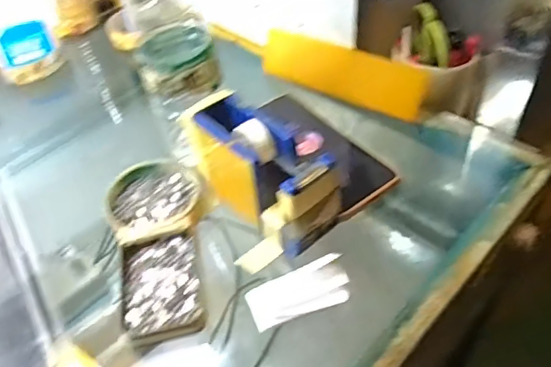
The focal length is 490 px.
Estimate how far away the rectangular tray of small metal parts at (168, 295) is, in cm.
36.7
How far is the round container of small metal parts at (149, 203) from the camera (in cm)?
41.8
